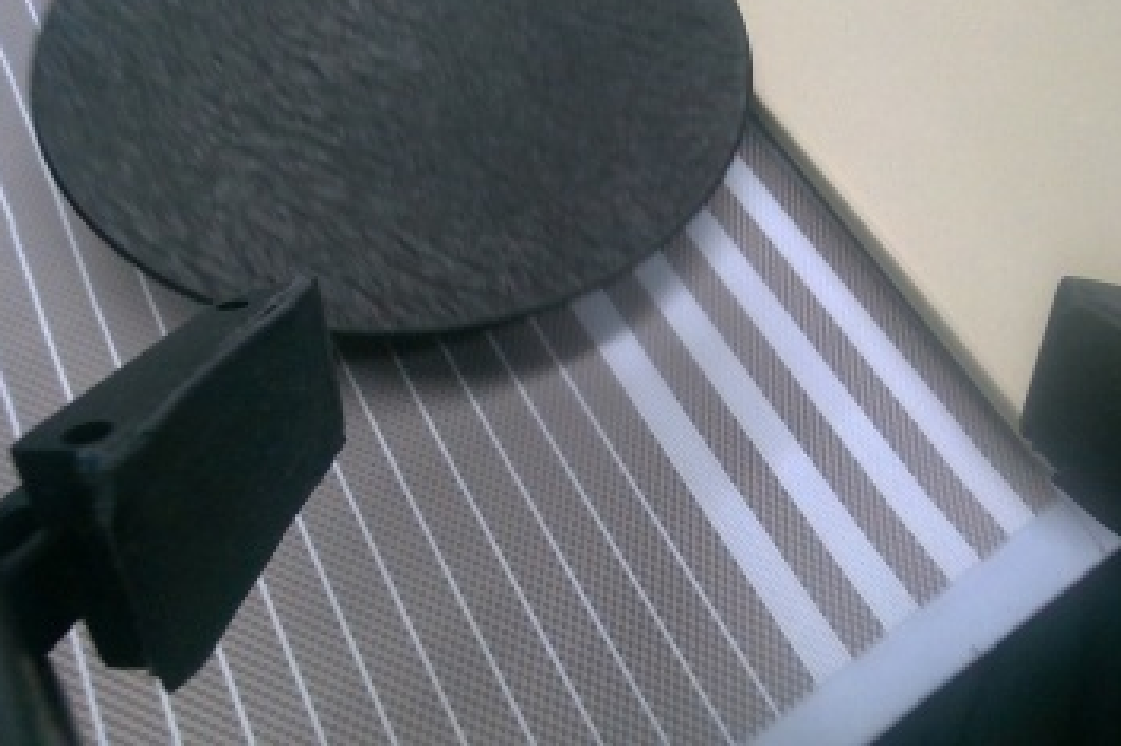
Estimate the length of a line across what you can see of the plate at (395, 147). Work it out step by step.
Real span ~ 18.3 cm
Edges: (46, 160), (728, 160)
Apparent span = 728 - 46 = 682 px
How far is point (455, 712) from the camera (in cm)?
15.4
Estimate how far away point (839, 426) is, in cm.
19.4
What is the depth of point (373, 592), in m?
0.163
